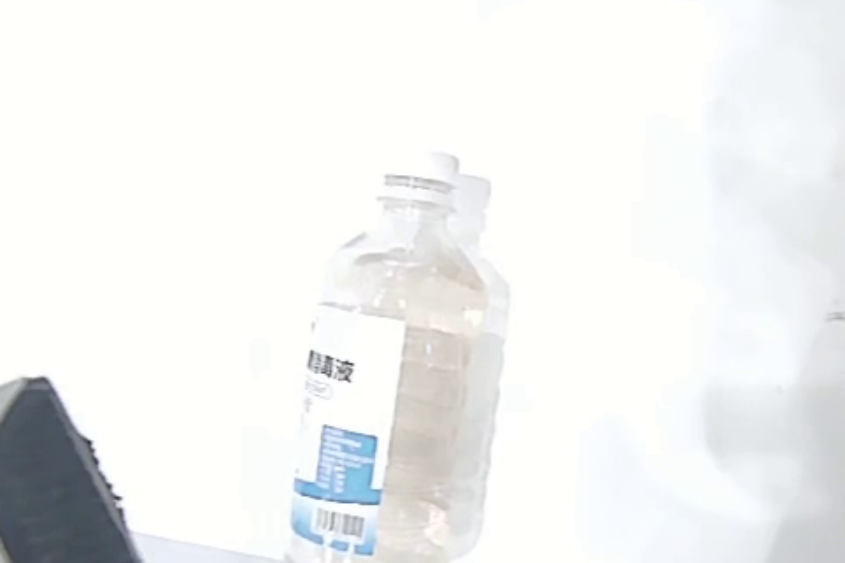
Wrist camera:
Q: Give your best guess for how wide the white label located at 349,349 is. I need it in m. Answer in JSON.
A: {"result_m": 0.035}
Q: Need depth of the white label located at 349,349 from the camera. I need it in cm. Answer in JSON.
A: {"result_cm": 31.2}
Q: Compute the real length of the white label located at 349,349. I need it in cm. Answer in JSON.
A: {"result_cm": 8.8}
